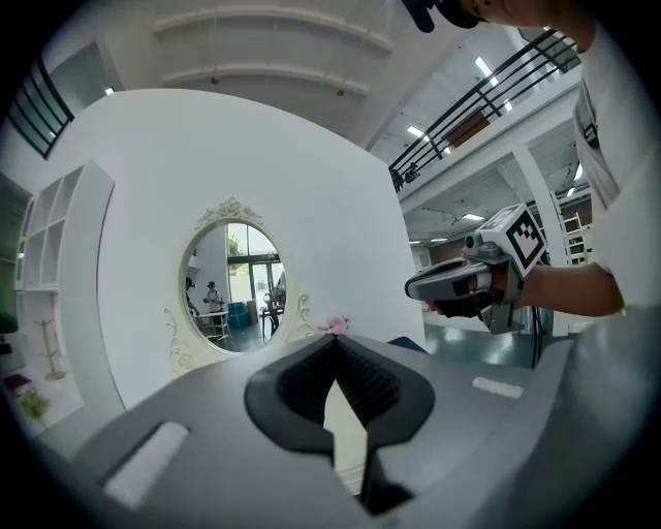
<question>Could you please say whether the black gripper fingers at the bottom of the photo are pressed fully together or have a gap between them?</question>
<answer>They have a gap between them.</answer>
<question>Does the point at (214, 216) sit beyond the 110cm mark from the camera? (Y/N)</question>
<answer>N</answer>
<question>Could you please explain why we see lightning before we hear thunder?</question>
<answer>Light travels much faster than sound, so the flash reaches us first.</answer>
<question>Identify whichever of the point at (440, 369) and the flowers @ (337, 323) lies farther from the camera.</question>
<answer>the flowers @ (337, 323)</answer>
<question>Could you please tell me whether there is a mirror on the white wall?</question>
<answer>Yes, there is.</answer>
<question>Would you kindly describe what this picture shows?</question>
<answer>A fisheye view past black gripper fingers shows a white room with an ornate oval mirror, white shelves, an upper railing, and a person holding a handheld device with a black-and-white marker on it.</answer>
